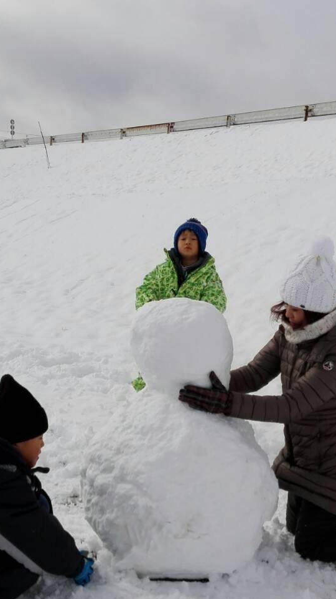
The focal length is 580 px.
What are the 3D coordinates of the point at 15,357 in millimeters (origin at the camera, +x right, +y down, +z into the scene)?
(-1688, 654, 6427)

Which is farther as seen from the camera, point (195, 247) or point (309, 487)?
point (195, 247)

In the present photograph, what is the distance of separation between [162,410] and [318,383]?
2.73 feet

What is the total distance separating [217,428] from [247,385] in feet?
1.89

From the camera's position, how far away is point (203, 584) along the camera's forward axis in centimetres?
284

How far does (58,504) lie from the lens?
3.68 metres

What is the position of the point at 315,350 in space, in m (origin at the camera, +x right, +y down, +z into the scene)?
(0.79, 0.28, 3.08)

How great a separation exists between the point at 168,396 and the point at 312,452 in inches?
35.2

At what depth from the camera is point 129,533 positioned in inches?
114

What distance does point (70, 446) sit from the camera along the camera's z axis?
444 centimetres

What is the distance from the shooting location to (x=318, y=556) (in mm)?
3058

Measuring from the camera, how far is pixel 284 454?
11.3 ft

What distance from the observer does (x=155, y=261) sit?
9.94 m

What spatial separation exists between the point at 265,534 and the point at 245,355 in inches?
133

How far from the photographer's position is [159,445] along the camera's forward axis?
292cm

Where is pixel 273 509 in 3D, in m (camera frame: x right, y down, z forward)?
(0.56, 1.12, 2.98)

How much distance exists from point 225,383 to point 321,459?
2.31 feet

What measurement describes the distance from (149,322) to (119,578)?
1328 mm

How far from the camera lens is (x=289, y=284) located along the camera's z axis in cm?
303
